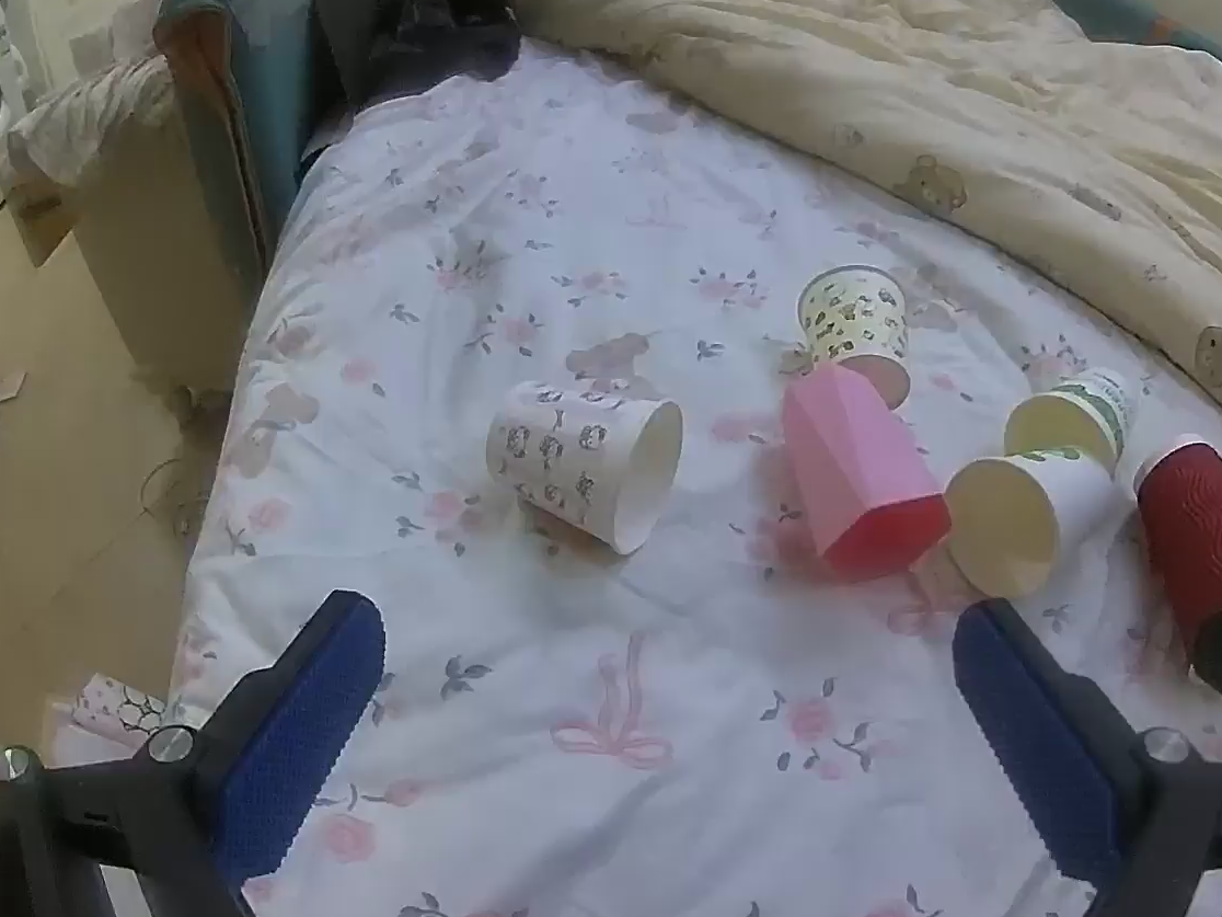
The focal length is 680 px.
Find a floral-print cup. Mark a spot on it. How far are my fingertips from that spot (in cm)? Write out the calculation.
Where the fingertips would meet: at (665, 583), depth ≈ 13.1 cm
Floral-print cup: at (592, 458), depth ≈ 27.6 cm
Forward = object depth − fingertip depth = 27.6 − 13.1 = 14.5 cm
Right of the fingertips ≈ -3.0 cm
Down from the fingertips ≈ -1.4 cm
Distance = √(forward² + right² + down²) = √(14.5² + (-3.0)² + (-1.4)²) = 14.9 cm
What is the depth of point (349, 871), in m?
0.181
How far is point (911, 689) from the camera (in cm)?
27.1
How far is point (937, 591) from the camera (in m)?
0.308
